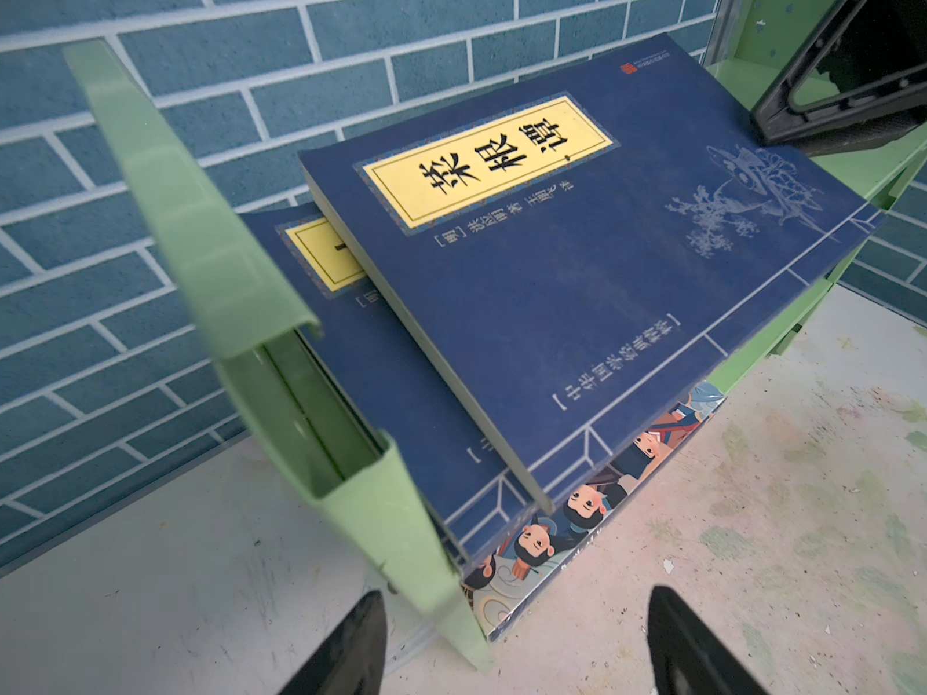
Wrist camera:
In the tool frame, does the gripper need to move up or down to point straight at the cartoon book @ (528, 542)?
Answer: Down.
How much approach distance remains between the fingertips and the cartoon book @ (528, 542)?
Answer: Approx. 110 mm.
